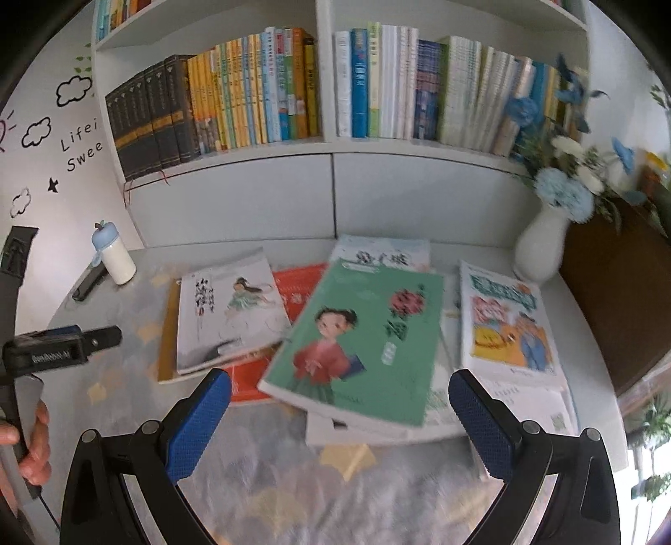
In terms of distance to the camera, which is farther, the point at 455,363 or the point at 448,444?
the point at 455,363

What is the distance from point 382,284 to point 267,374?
19.6 cm

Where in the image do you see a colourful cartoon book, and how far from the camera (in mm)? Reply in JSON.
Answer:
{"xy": [507, 323], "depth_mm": 311}

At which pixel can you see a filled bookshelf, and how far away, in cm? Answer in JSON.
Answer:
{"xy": [293, 92], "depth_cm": 34.0}

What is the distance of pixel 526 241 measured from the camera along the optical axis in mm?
379

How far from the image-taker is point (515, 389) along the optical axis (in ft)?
0.803

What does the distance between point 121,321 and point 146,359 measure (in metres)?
0.137

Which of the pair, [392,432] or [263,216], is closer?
[392,432]

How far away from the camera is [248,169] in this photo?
1.325 ft

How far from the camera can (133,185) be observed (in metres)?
0.404

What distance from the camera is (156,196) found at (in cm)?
43.0

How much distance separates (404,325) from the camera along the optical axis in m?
0.310

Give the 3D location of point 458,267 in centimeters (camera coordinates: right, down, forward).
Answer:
(20.9, -5.1, 42.3)

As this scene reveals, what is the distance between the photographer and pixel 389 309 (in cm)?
33.0

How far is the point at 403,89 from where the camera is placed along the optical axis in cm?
32.6

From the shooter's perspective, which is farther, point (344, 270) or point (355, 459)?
point (344, 270)

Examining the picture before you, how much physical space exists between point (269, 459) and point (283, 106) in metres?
0.521

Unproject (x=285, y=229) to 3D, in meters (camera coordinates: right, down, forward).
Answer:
(-0.107, -0.132, 0.497)

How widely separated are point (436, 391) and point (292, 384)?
156 millimetres
